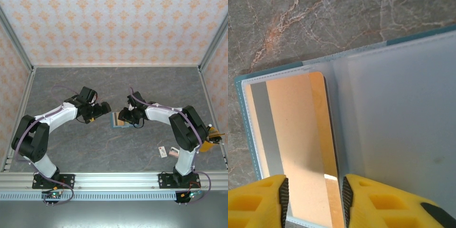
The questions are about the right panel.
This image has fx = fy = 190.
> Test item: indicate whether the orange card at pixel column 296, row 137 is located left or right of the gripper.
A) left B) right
A)
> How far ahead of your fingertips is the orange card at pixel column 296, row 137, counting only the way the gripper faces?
17 mm
